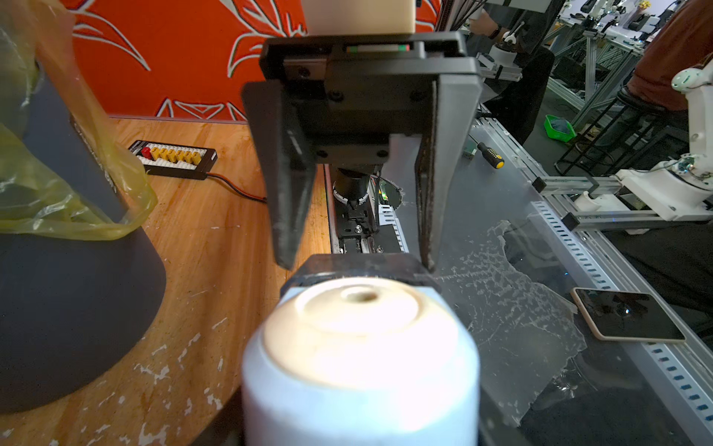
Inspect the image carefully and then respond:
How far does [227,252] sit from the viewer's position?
14.73 inches

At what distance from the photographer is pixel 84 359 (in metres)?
0.237

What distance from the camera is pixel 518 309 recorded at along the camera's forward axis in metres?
0.388

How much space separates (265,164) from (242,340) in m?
0.266

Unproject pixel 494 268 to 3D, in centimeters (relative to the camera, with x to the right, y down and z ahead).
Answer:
(23.1, 8.6, 43.1)

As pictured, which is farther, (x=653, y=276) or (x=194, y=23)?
(x=653, y=276)

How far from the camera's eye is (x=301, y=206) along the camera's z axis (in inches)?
5.14

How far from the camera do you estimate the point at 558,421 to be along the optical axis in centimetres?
30.0

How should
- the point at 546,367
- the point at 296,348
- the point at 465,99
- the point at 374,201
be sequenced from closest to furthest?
the point at 296,348, the point at 465,99, the point at 546,367, the point at 374,201

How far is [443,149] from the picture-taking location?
0.111 m

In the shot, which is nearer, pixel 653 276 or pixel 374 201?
pixel 374 201

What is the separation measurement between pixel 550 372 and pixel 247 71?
75.4 cm

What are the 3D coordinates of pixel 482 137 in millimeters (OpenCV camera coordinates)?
(355, -212, 728)

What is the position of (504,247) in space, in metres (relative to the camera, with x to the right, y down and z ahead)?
(0.267, 0.055, 0.467)

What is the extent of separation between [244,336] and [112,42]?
61.5cm

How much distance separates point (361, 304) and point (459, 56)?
12.8 cm

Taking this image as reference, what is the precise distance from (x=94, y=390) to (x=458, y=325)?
0.380 m

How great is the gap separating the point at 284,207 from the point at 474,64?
11.1 centimetres

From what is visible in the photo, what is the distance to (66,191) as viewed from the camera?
16.8cm

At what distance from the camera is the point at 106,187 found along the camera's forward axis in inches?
8.62

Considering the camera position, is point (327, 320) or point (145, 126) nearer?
point (327, 320)

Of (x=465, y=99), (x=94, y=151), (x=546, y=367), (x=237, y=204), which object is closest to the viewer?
(x=465, y=99)

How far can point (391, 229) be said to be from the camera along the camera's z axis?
452 mm
